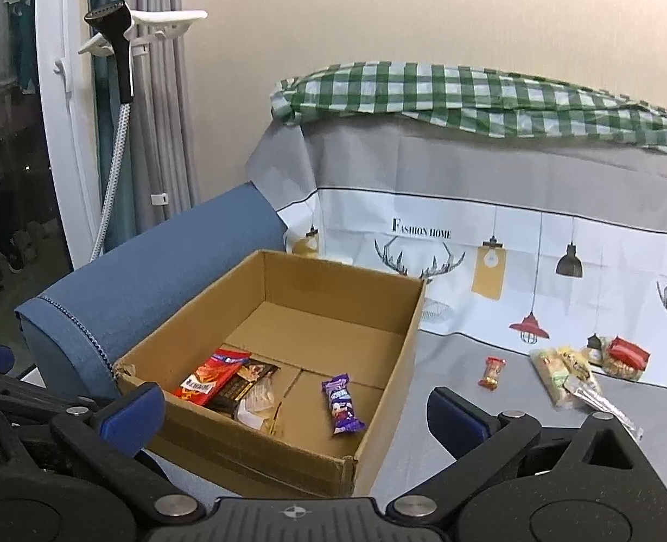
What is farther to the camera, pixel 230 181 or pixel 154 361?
pixel 230 181

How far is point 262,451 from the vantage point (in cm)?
33.6

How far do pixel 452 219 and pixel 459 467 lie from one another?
788 mm

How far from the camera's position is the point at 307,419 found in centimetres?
47.1

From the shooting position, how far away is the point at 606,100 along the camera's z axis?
2.226 ft

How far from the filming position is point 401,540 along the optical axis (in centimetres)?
4.8

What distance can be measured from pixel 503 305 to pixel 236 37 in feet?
3.249

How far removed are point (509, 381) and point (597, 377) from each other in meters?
0.172

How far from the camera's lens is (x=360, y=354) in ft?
1.932

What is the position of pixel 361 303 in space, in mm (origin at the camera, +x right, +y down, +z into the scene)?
(44, 51, 637)

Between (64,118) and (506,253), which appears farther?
(64,118)

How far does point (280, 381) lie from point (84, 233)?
3.245 feet

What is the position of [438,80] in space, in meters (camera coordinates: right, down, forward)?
(0.231, -0.408, 0.784)

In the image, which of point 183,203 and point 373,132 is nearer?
point 373,132

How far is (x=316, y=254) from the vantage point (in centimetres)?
88.6

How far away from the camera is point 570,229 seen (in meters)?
0.710

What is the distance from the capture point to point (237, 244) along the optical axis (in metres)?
0.691

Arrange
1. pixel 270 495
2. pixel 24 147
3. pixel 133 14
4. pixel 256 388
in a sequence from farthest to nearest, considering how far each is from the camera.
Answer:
pixel 24 147 > pixel 133 14 > pixel 256 388 > pixel 270 495

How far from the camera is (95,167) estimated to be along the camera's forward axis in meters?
1.074

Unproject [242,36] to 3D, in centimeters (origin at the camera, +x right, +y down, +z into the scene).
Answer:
(-24.5, -67.9, 100.5)

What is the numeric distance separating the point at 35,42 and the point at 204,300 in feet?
3.545

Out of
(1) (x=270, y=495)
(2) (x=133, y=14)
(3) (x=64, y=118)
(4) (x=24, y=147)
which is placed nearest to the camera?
(1) (x=270, y=495)

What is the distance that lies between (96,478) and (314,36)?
1.097m
